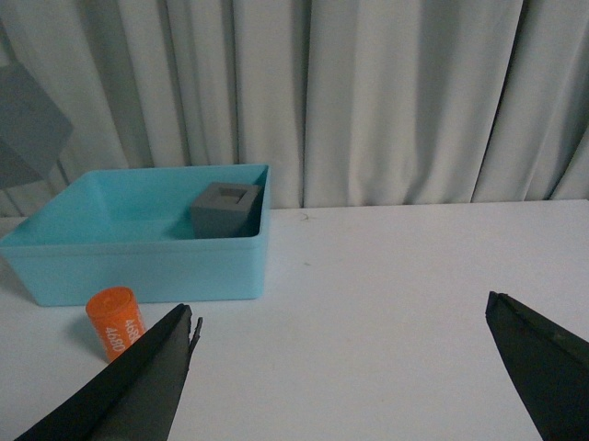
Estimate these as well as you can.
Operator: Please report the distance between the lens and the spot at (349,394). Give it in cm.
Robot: 36.5
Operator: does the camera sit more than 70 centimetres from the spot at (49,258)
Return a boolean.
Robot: false
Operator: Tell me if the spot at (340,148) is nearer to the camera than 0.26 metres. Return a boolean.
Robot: false
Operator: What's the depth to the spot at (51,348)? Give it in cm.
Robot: 42.3
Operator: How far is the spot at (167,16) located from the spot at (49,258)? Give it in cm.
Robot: 37.1
